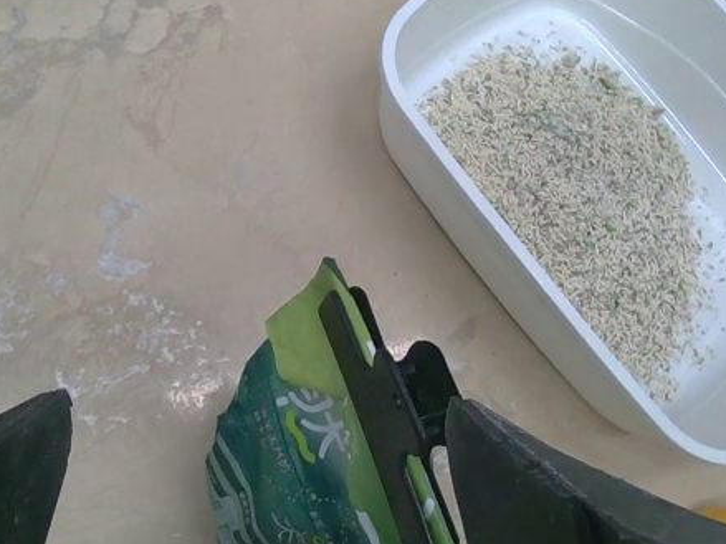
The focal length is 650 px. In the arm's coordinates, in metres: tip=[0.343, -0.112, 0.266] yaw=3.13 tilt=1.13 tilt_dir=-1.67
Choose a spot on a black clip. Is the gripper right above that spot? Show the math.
Black clip: pixel (402, 397)
Where the gripper would land: (208, 448)
Error right in the picture ≈ 0.055 m
Error up in the picture ≈ 0.011 m
Picture right, in the arm's axes = (cos(yaw), sin(yaw)) = (cos(3.13), sin(3.13)) = (-1.000, 0.012)
Picture up, in the arm's axes = (-sin(yaw), cos(yaw)) = (-0.012, -1.000)
Move = error right * picture right + error up * picture up = 0.055 * (-1.000, 0.012) + 0.011 * (-0.012, -1.000) = (-0.055, -0.010) m
Target = tip + move = (0.343, -0.112) + (-0.055, -0.010) = (0.288, -0.122) m
Distance to move = sqrt((-0.055)^2 + (-0.010)^2) = 0.056 m
Lined up (within 0.02 m)? 0.056 >= 0.02, so no
